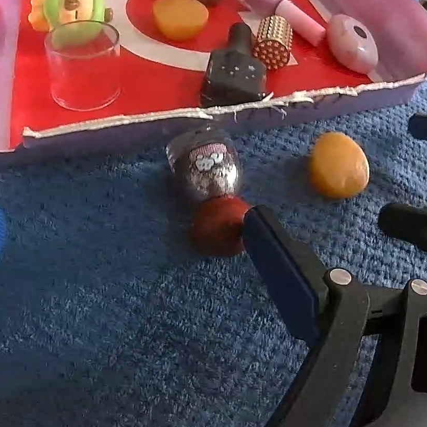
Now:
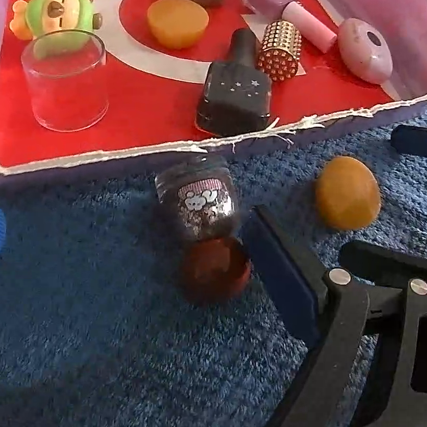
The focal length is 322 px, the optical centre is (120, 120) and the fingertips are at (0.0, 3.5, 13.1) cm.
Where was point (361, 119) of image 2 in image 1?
[347, 98]
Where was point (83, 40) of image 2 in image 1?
[97, 30]
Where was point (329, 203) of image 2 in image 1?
[322, 174]
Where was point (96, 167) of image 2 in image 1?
[116, 133]
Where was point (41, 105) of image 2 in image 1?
[60, 88]
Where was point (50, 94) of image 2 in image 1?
[69, 76]
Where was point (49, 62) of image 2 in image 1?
[67, 47]
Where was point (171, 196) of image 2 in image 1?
[181, 163]
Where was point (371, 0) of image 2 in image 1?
out of view
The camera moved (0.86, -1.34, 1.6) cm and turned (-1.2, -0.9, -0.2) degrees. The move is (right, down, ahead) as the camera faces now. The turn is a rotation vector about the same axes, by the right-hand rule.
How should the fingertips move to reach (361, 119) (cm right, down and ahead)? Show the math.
Match in image 1: (347, 98)
Lens distortion: too large to triangulate
Depth: about 12.0 cm
Right of the camera: about 11.3 cm
Down from the camera: about 0.0 cm
From the fingertips = (right, down, depth) - fingertips = (11.3, 0.0, 12.0) - (0.0, 3.5, 13.1) = (11.3, -3.5, -1.1) cm
If I closed now, would that point be between the fingertips? no
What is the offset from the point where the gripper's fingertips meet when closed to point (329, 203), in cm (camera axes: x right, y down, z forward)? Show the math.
Match in image 1: (322, 174)
Lens distortion: too large to triangulate
Depth: about 11.4 cm
Right of the camera: about 9.0 cm
Down from the camera: about 3.6 cm
From the fingertips = (right, down, depth) - fingertips = (9.0, 3.6, 11.4) - (0.0, 3.5, 13.1) = (9.0, 0.1, -1.7) cm
If I closed now, would that point be between the fingertips? no
